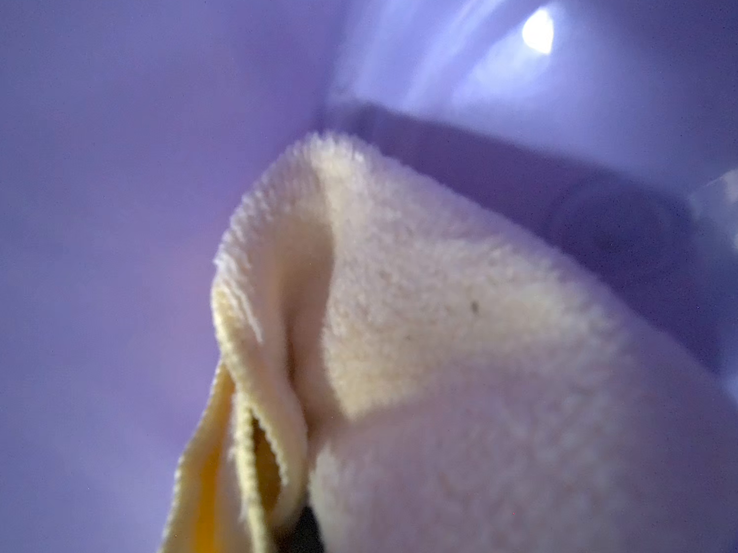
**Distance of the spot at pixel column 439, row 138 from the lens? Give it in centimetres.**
It's about 9.5 centimetres away.

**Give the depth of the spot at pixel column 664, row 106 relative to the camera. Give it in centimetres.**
I'd estimate 9.0 centimetres.

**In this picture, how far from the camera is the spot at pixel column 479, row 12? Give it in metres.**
0.087 metres from the camera.

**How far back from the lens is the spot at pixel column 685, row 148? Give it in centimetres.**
9.2 centimetres.

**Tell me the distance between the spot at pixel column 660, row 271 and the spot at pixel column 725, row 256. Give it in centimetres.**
Roughly 1.4 centimetres.

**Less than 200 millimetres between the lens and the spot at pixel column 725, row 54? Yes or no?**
Yes.

